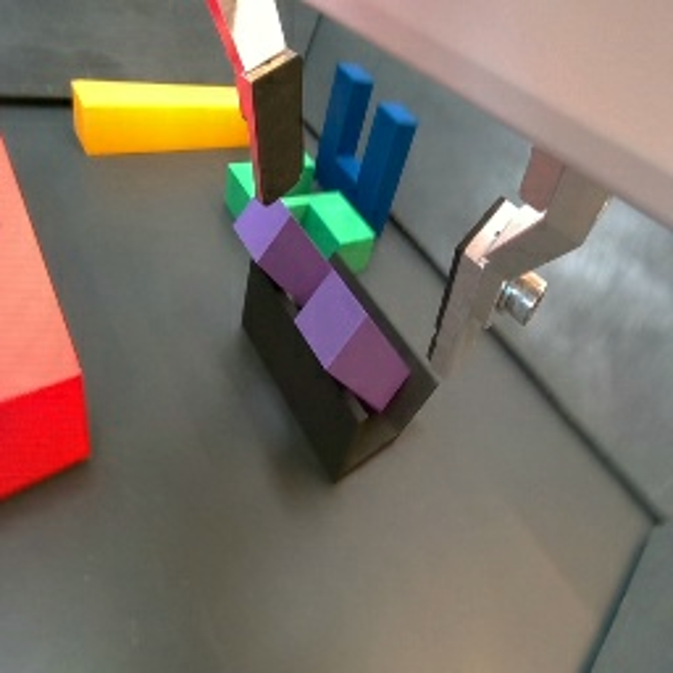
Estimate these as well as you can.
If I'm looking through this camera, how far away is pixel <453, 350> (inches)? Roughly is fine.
5 inches
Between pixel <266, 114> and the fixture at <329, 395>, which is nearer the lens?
pixel <266, 114>
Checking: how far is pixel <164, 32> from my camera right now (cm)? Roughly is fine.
46 centimeters
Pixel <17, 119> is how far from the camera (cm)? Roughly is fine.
38 centimeters
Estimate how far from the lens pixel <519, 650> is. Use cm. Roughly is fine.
23 centimeters
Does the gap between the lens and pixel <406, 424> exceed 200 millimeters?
yes
